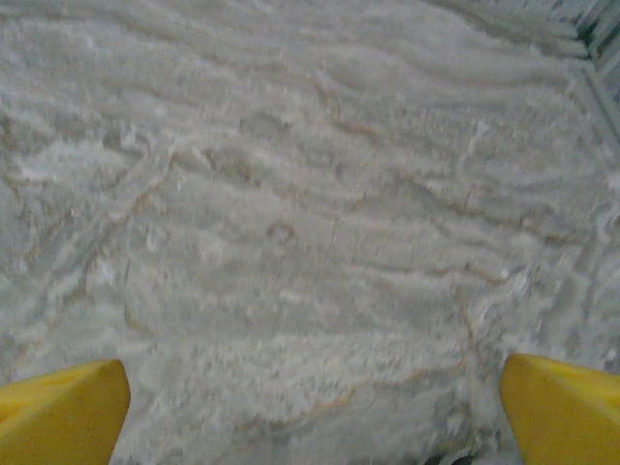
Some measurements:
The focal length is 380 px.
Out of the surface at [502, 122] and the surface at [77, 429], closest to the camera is the surface at [77, 429].
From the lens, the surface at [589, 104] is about 30 cm away.
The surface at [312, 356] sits 17 cm from the camera.
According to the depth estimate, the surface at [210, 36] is 27 cm from the camera.
